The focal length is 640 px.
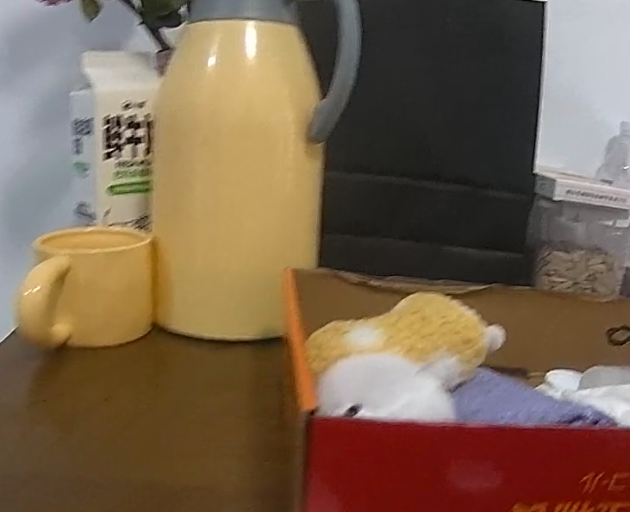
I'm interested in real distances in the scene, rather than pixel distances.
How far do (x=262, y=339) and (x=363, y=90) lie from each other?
0.272 meters

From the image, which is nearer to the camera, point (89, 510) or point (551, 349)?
point (89, 510)

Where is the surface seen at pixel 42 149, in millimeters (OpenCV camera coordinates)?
(-319, -137, 717)

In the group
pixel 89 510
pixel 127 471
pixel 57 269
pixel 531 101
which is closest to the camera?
pixel 89 510

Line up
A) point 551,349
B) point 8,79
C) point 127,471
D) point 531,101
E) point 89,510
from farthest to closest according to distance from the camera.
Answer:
point 8,79, point 531,101, point 551,349, point 127,471, point 89,510

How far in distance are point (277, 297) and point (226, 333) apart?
48mm

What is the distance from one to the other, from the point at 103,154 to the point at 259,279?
186 millimetres

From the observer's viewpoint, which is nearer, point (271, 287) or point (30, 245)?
point (271, 287)

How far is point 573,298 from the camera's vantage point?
0.465m

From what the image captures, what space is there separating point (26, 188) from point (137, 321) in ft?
1.137

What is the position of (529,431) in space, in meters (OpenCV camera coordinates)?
(0.083, 0.064, 0.232)

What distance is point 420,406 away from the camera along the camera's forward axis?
10.29 inches

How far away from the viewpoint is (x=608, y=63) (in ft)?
2.360

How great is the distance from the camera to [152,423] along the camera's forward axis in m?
0.357

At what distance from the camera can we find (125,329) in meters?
0.477

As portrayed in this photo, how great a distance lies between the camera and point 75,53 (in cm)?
69.5

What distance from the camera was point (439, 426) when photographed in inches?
9.02

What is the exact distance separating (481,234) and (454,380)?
0.333 meters

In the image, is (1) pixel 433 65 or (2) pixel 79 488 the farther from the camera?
(1) pixel 433 65

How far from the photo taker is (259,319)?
0.497 metres

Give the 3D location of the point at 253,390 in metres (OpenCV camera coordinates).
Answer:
(-0.040, 0.088, 0.416)

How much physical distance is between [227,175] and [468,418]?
268 millimetres

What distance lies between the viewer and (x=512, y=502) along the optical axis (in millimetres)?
241
